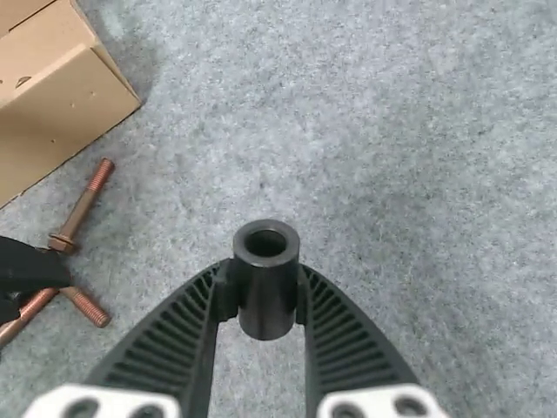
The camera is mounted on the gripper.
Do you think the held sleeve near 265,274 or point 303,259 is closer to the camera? held sleeve near 265,274
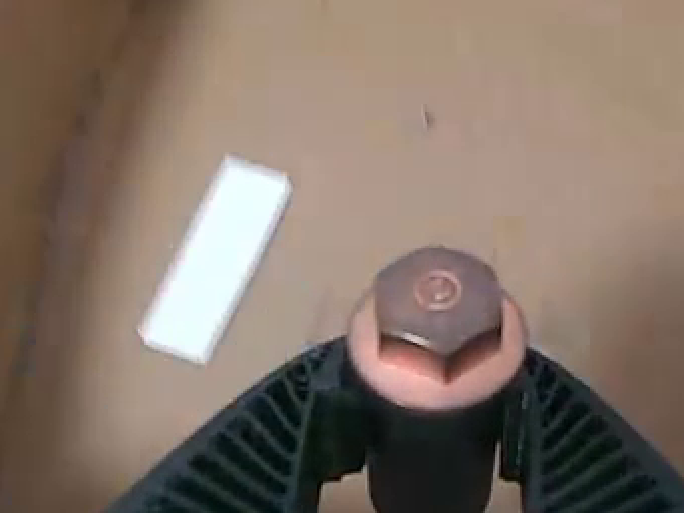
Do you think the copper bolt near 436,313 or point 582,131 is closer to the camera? copper bolt near 436,313
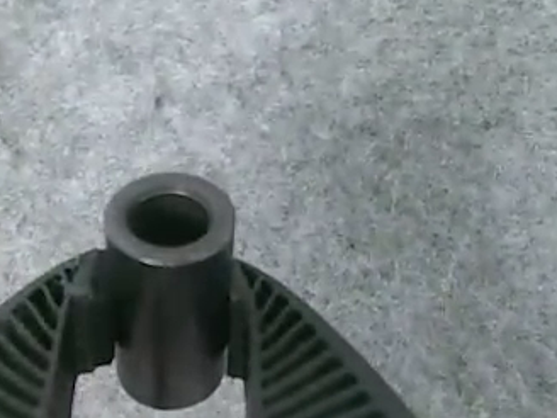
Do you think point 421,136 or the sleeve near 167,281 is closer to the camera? sleeve near 167,281
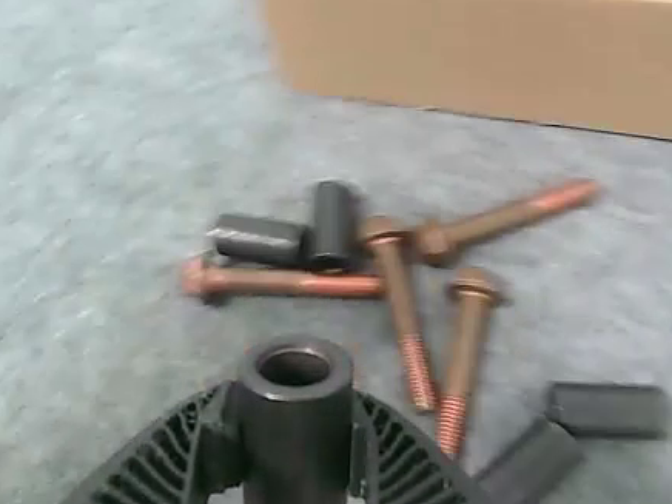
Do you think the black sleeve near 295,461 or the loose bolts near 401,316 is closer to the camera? black sleeve
